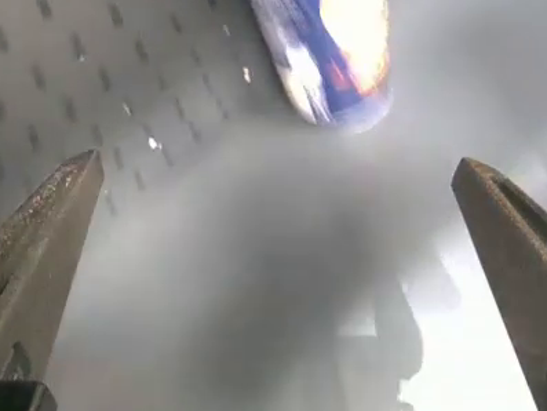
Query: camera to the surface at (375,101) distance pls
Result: 10.8 inches.
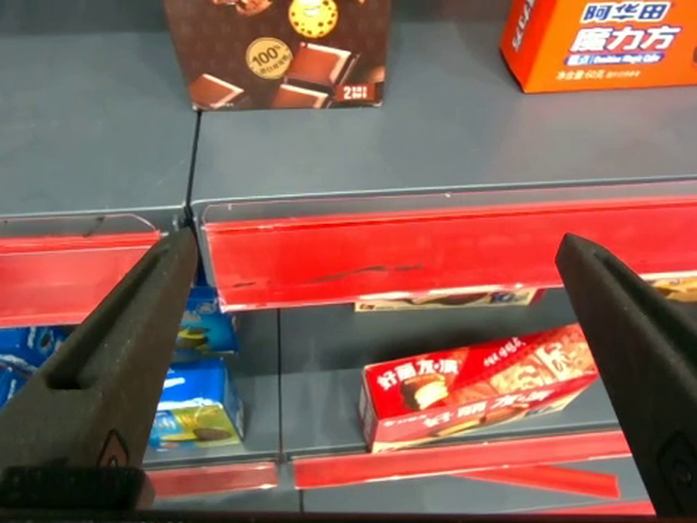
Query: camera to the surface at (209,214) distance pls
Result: 7.5 inches.
